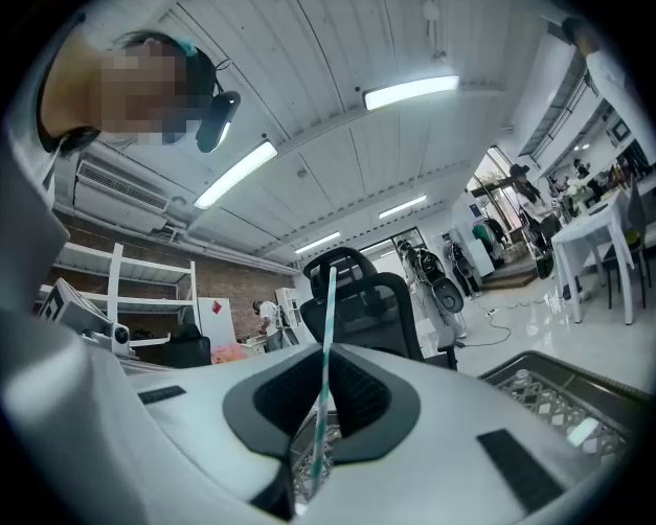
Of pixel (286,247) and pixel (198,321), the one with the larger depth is pixel (286,247).
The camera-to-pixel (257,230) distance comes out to 3.12 meters.
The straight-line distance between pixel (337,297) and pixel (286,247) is 3.58 meters.
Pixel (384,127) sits 1.74 meters from the camera.
